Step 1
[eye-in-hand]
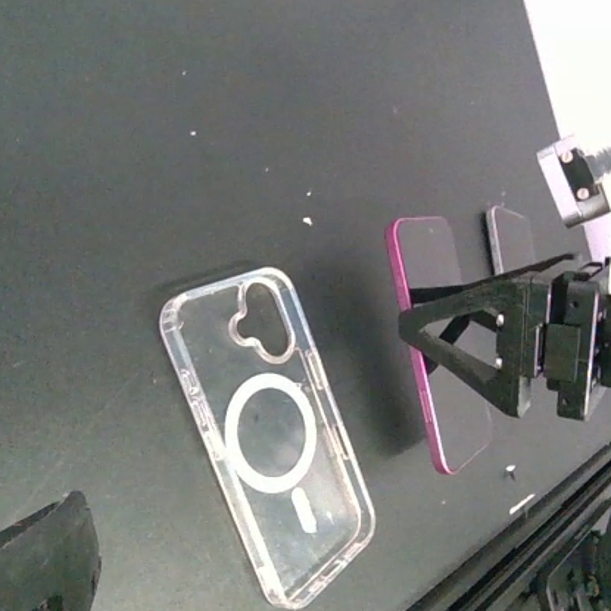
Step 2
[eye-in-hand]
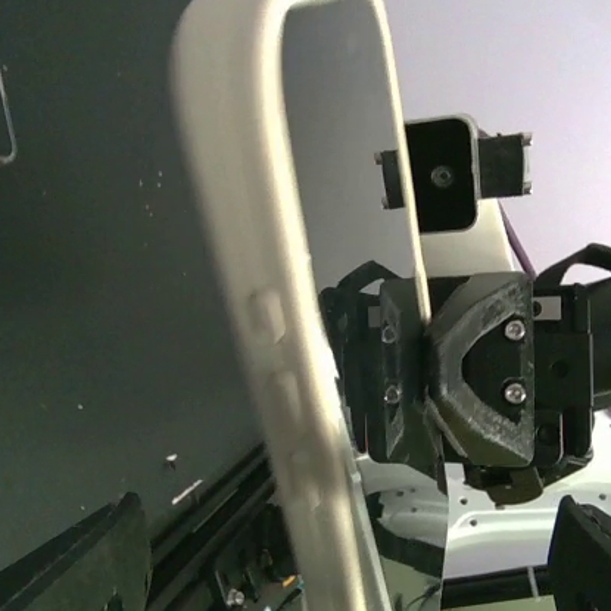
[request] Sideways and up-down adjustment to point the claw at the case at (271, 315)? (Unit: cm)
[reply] 1 centimetre to the left, then 4 centimetres up
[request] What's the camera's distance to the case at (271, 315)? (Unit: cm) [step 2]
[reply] 8 centimetres
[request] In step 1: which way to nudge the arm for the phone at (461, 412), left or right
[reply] Right
